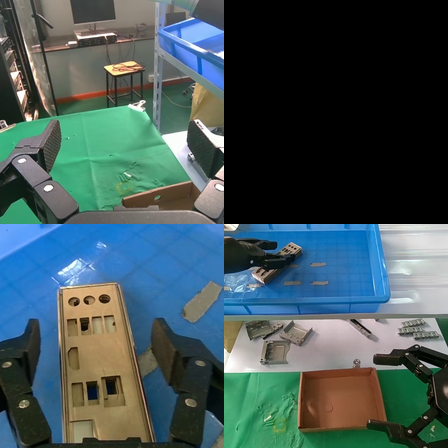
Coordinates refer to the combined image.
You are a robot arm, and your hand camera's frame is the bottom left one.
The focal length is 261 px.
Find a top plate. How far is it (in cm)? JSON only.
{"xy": [96, 362], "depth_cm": 16.8}
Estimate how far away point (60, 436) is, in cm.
16.2
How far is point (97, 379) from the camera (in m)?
0.161
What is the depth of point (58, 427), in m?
0.162
